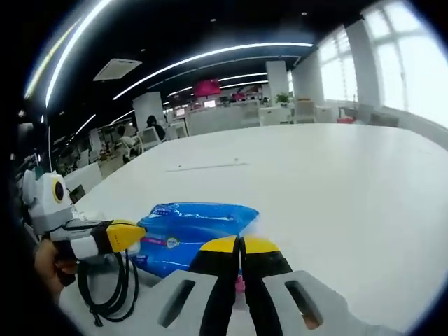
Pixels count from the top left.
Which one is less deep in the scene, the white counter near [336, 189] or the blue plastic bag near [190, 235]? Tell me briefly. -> The blue plastic bag, it seems.
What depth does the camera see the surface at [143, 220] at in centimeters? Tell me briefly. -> Estimated at 14.4 centimetres.
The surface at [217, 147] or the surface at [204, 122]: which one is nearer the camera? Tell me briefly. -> That would be the surface at [217, 147].
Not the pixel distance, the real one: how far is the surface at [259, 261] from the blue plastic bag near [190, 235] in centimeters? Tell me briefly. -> I get 8.5 centimetres.
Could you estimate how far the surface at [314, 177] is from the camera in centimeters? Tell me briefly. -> I'd estimate 30.0 centimetres.
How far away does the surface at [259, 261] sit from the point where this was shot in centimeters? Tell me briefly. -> It's roughly 7.5 centimetres from the lens.
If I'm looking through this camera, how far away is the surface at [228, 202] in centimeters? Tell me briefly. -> I'd estimate 27.0 centimetres.
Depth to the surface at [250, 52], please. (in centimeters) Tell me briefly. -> Roughly 363.9 centimetres from the viewpoint.
